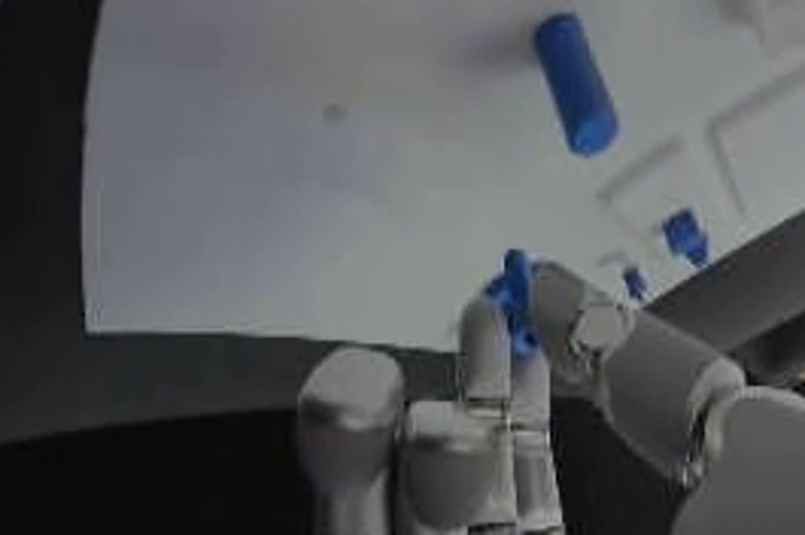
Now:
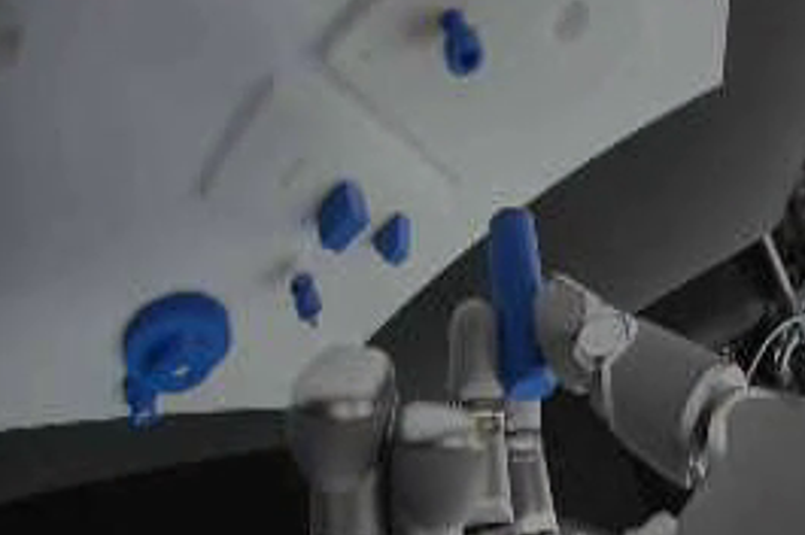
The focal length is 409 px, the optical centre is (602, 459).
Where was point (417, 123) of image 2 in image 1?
[738, 170]
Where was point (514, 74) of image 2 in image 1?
[802, 147]
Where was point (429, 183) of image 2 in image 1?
[725, 208]
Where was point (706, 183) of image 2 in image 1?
out of view
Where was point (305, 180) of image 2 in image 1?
[660, 196]
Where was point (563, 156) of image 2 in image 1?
out of view
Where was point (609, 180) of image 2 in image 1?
out of view
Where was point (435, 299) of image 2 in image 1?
[682, 289]
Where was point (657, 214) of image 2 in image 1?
out of view
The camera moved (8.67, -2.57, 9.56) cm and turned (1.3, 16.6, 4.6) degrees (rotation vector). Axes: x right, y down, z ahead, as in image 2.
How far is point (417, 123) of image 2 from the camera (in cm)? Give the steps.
Match in image 1: (738, 170)
Lens distortion: too large to triangulate
Estimated depth ≈ 14.5 cm
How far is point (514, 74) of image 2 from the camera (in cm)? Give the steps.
Match in image 1: (802, 147)
Lens distortion: too large to triangulate
Estimated depth ≈ 14.8 cm
